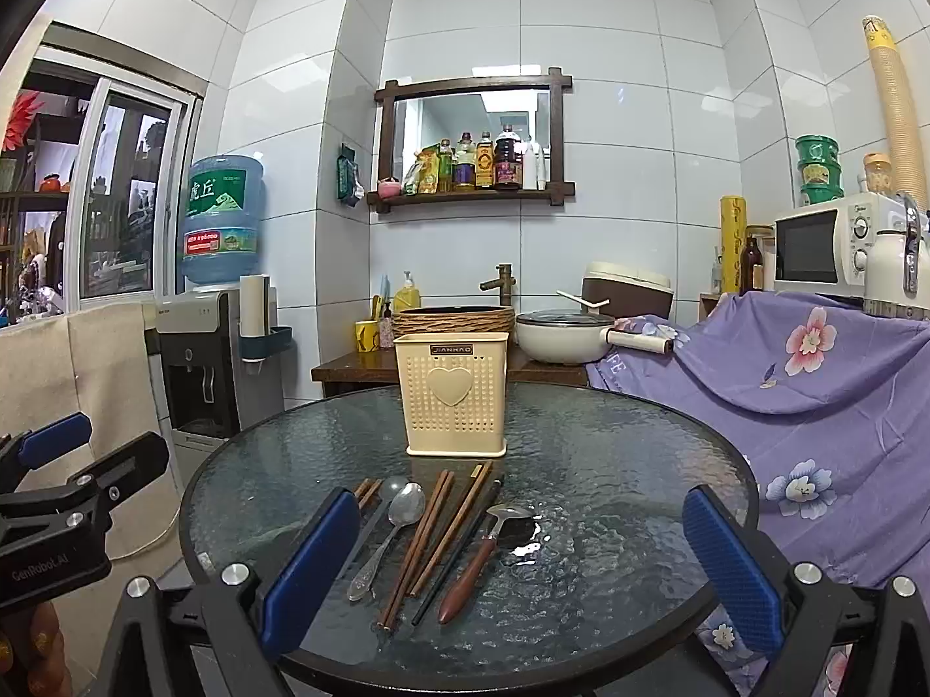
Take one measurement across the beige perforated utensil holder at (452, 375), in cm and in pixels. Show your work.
Actual span ≈ 13.1 cm
Edges: (402, 395), (504, 395)
Span in pixels = 504 - 402 = 102 px
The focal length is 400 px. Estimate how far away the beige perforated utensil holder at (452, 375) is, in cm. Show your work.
Distance from the camera = focal length * actual span / span in pixels = 400 * 13.1 / 102 = 51.4 cm
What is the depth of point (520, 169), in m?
1.271
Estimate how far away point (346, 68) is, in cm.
101.8
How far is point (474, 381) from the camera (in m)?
0.495
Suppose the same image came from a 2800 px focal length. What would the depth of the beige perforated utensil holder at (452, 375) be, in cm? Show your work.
Distance from the camera = focal length * actual span / span in pixels = 2800 * 13.1 / 102 = 359.6 cm
